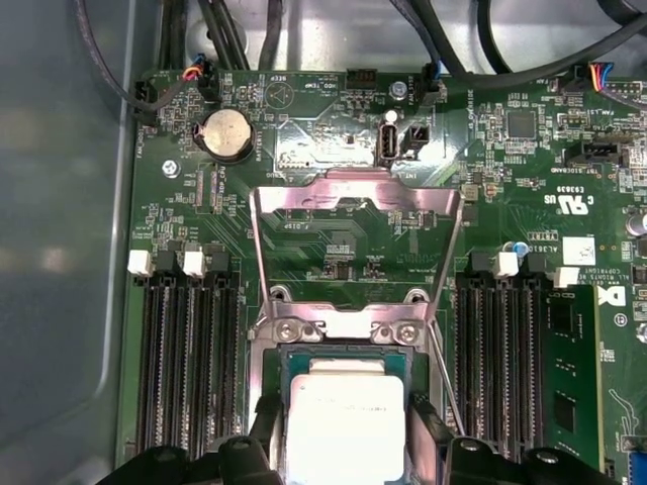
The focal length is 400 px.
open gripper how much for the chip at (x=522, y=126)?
~1.1 cm

